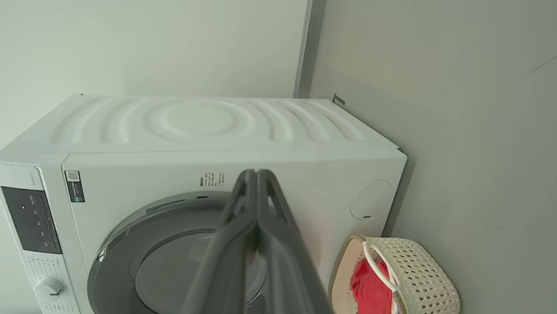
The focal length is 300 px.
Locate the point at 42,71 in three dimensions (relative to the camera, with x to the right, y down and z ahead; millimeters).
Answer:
(-573, -211, 674)

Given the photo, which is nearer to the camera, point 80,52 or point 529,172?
point 529,172

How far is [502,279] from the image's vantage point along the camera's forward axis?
0.33 metres

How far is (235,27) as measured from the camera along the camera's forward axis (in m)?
0.75

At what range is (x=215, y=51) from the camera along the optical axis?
2.480ft

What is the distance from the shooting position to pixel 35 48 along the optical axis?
650 millimetres

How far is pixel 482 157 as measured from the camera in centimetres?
35.3

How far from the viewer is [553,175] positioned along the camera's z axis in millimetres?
283

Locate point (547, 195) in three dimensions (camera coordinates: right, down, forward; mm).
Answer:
(242, 35, 287)

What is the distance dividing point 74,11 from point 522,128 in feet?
2.68

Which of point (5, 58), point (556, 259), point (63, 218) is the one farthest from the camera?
point (5, 58)

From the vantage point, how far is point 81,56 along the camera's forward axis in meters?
0.67

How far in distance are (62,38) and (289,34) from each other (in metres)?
0.54

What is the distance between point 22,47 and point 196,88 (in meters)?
0.41

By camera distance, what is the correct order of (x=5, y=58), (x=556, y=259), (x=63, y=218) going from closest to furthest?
(x=556, y=259) → (x=63, y=218) → (x=5, y=58)

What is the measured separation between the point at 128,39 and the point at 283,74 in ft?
1.31

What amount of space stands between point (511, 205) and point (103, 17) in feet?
2.63

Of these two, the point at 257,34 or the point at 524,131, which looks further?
the point at 257,34

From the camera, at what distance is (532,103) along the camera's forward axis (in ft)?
1.01

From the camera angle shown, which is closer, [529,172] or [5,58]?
[529,172]

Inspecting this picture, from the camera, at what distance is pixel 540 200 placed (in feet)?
0.95

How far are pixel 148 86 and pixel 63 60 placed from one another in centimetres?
20.1

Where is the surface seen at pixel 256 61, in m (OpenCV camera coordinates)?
(-0.060, -0.250, 0.798)
